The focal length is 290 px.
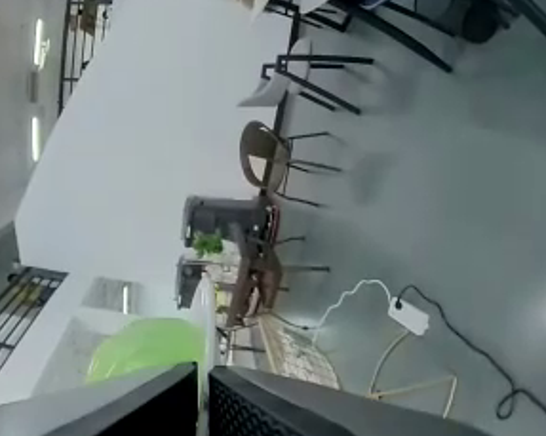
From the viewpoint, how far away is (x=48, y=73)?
18.210 feet

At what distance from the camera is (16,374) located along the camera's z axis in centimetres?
194.2

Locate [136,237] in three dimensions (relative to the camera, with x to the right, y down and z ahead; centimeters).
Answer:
(-182.6, 25.5, 356.6)

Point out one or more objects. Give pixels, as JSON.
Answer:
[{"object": "thin dish", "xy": [200, 404]}, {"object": "vegetable", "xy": [145, 349]}]

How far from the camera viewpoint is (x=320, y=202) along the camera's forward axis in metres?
2.317

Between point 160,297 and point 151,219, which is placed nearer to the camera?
point 151,219

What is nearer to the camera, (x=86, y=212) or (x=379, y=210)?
(x=379, y=210)

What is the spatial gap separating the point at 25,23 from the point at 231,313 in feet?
26.468

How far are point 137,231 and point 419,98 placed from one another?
341.6cm

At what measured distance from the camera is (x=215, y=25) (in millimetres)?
2936

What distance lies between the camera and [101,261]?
3618 mm

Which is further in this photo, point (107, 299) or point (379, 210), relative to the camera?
point (107, 299)

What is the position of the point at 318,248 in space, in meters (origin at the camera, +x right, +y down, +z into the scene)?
(0.352, 0.231, 2.242)

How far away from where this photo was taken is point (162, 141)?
3.212 meters

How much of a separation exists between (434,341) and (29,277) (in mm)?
5142

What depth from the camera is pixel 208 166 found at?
11.195 ft

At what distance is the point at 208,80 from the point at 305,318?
2.704m

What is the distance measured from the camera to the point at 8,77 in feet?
14.881
